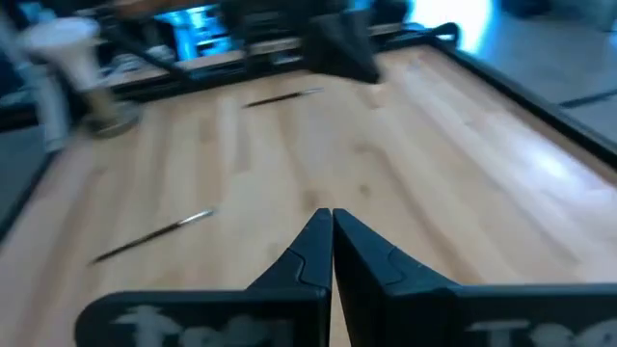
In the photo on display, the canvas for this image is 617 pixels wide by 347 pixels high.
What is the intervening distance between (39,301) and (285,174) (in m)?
0.29

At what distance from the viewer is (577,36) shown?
242.0 cm

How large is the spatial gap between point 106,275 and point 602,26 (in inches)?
141.43

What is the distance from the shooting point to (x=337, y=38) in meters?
0.29

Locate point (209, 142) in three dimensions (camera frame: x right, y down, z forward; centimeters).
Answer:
(-15.2, -4.5, 49.4)

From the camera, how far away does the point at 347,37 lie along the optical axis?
0.29 meters

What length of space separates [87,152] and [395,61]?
585mm

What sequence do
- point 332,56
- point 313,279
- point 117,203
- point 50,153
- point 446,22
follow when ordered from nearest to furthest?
point 313,279 → point 332,56 → point 117,203 → point 50,153 → point 446,22

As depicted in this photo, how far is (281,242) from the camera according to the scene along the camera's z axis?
338 mm

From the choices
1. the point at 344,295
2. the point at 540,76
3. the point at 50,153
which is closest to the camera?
the point at 344,295

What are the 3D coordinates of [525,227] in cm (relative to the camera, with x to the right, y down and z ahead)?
(22.3, 5.8, 31.5)

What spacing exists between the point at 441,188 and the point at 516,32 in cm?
299.4

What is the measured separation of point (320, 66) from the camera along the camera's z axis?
1.020 feet

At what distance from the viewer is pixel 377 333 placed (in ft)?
0.21

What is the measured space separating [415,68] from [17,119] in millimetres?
768

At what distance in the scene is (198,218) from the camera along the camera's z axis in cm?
37.7

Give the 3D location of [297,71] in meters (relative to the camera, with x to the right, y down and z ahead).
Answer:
(-0.018, -0.204, 0.644)

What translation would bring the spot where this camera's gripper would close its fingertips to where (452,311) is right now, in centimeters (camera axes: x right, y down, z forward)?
(0.7, -0.1, -7.1)

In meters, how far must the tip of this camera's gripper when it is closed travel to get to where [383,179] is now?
0.29

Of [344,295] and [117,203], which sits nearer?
[344,295]

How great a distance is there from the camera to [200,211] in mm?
385

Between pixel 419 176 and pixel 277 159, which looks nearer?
pixel 419 176

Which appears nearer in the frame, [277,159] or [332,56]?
[332,56]

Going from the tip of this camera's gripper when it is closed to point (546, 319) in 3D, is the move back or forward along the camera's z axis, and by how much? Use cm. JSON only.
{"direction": "back", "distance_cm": 7.4}

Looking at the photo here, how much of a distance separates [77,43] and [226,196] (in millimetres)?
329

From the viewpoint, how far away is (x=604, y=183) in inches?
13.55

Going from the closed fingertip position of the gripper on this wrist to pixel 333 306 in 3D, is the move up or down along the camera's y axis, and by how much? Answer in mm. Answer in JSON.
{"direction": "down", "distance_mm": 103}
